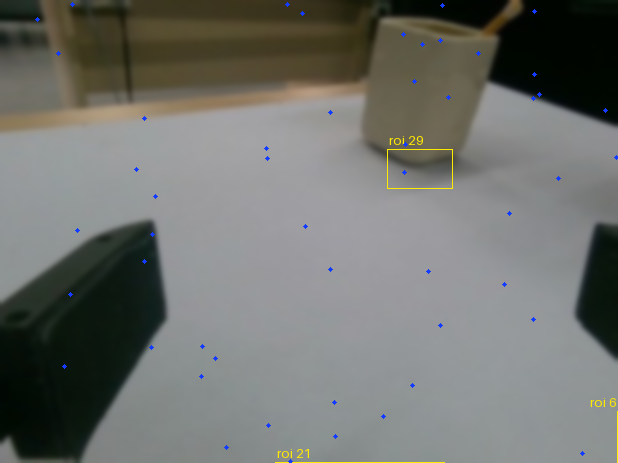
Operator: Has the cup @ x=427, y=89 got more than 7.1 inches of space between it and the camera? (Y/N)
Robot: Y
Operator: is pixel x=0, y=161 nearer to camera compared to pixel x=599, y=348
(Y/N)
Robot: N
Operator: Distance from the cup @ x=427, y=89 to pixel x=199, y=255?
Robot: 8.6 inches
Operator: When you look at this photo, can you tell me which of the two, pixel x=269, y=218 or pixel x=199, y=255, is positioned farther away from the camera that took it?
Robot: pixel x=269, y=218
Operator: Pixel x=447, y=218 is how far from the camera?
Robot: 11.9 inches
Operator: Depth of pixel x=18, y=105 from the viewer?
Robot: 85.2 inches
